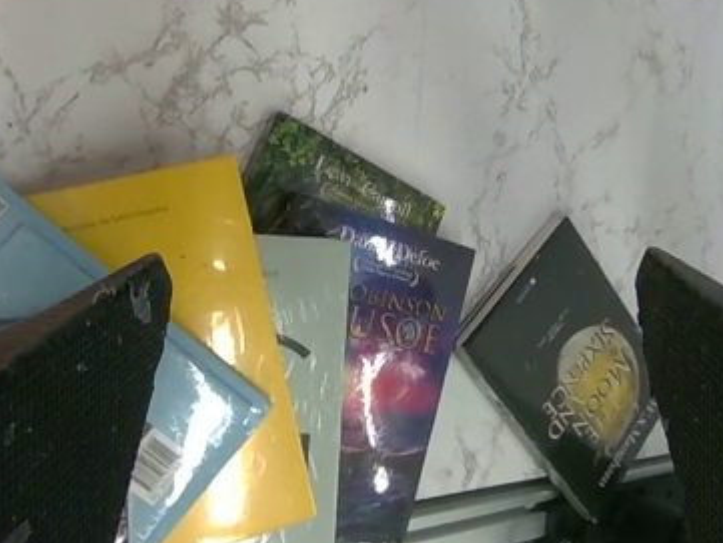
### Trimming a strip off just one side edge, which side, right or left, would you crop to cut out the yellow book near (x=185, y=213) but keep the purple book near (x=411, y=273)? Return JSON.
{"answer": "left"}

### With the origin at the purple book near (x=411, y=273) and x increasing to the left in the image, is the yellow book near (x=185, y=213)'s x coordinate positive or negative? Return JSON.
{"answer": "positive"}

